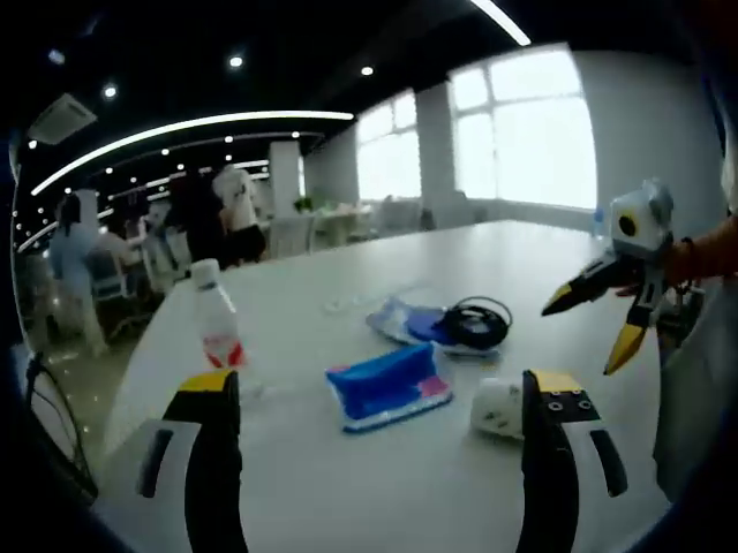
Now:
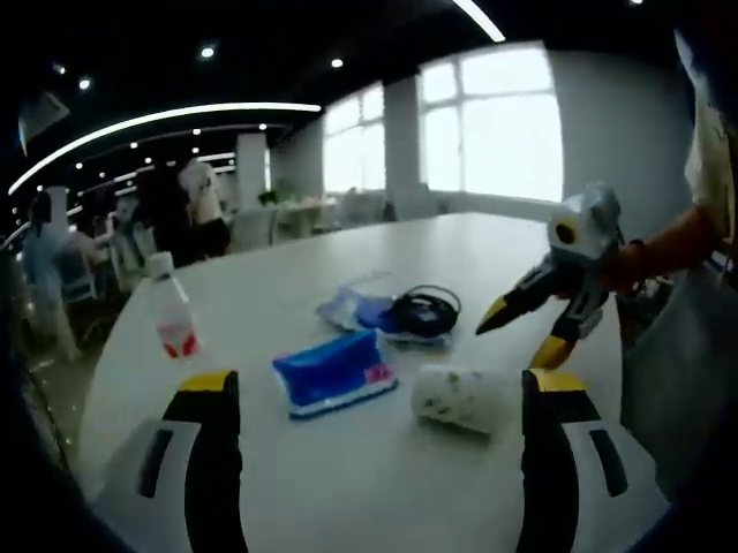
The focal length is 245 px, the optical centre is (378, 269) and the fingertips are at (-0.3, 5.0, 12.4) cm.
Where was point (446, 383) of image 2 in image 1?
[507, 396]
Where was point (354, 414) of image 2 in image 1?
[411, 427]
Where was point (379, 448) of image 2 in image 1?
[437, 462]
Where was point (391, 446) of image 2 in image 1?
[449, 460]
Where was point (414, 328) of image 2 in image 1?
[468, 341]
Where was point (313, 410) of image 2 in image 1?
[368, 424]
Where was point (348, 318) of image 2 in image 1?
[399, 329]
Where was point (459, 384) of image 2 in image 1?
[518, 397]
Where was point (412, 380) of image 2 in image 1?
[471, 394]
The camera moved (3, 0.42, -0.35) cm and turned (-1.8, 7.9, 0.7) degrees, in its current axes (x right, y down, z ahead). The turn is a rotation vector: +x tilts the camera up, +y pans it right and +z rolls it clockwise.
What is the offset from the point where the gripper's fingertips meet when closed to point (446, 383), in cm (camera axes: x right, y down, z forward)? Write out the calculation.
Match in image 1: (507, 396)
Lens distortion: too large to triangulate
Depth by eye ≈ 19.1 cm
Right of the camera ≈ 6.0 cm
Down from the camera ≈ 9.9 cm
Offset = (right, down, depth) − fingertips = (6.0, 9.9, 19.1) − (-0.3, 5.0, 12.4) = (6.3, 4.9, 6.7) cm
If I closed now, would that point be between the fingertips? no
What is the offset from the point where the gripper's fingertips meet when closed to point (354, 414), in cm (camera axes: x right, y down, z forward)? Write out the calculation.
Match in image 1: (411, 427)
Lens distortion: too large to triangulate
Depth by eye ≈ 22.1 cm
Right of the camera ≈ -2.5 cm
Down from the camera ≈ 15.0 cm
Offset = (right, down, depth) − fingertips = (-2.5, 15.0, 22.1) − (-0.3, 5.0, 12.4) = (-2.2, 10.0, 9.7) cm
If I closed now, would that point be between the fingertips? no
